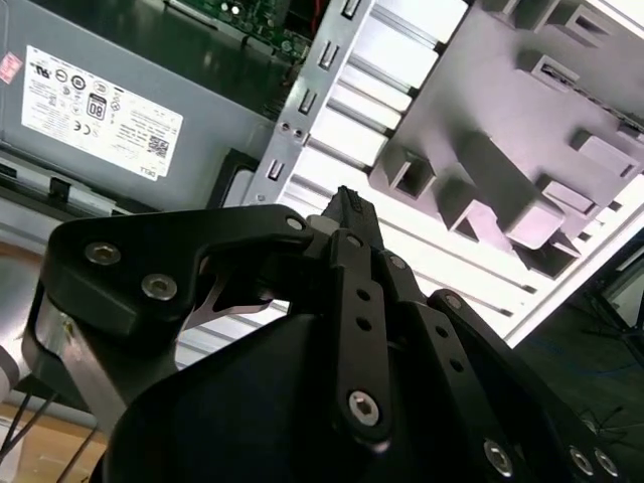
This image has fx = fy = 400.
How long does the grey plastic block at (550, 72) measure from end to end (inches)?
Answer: 1.8 inches
